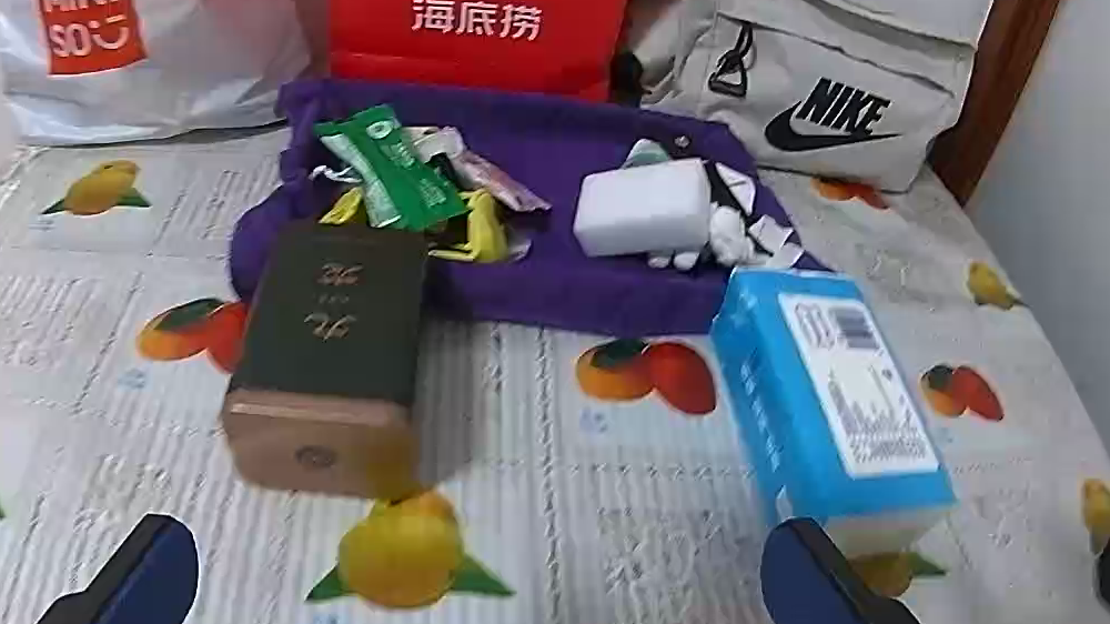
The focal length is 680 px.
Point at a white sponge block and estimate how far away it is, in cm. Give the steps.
Pixel: (659, 205)
Edges: (576, 211), (710, 204)
Span in pixels = sqrt((710 - 576)**2 + (211 - 204)**2) = 134 px
True span ~ 8.4 cm
Depth = focal length * true span / span in pixels = 680 * 8.4 / 134 = 42.6 cm
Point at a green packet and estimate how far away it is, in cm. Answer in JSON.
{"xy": [401, 191], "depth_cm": 39.1}
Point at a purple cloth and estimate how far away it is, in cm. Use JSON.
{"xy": [548, 140], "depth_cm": 52.5}
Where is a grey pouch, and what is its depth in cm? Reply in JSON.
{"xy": [826, 80], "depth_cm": 49.4}
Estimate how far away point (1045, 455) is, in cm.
36.3
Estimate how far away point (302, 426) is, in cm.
26.7
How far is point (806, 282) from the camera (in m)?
0.358
